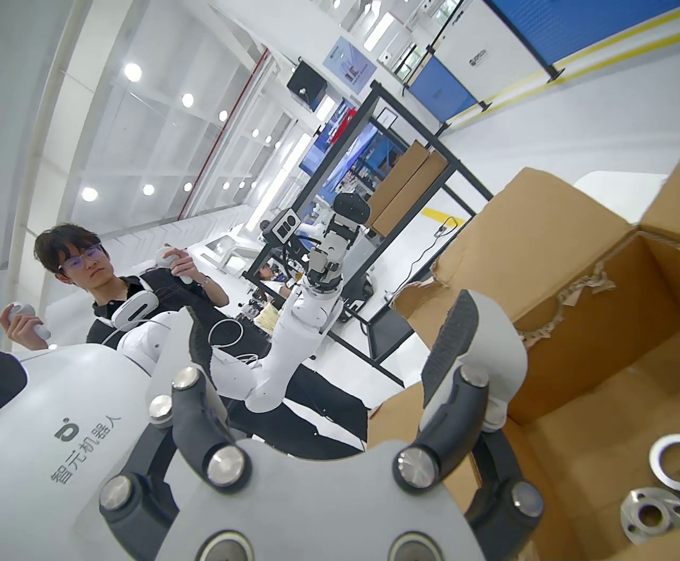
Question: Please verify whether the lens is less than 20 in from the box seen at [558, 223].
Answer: Yes.

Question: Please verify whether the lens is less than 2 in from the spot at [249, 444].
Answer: No.

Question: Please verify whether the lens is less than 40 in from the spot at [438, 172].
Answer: Yes.

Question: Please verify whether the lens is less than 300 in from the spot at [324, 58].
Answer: Yes.

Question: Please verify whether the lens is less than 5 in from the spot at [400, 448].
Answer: Yes.

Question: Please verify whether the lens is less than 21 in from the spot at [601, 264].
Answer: Yes.

